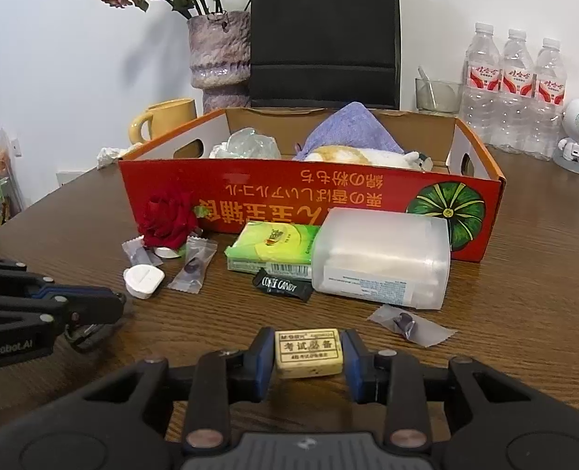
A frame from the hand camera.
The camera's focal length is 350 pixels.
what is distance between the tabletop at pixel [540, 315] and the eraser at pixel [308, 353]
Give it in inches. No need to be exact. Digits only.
7
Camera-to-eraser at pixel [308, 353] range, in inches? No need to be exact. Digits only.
5
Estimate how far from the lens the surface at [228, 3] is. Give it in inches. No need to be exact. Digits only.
24
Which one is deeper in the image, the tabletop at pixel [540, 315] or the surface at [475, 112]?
surface at [475, 112]
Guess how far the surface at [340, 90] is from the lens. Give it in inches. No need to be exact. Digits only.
21
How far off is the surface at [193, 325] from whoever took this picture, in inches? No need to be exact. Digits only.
8
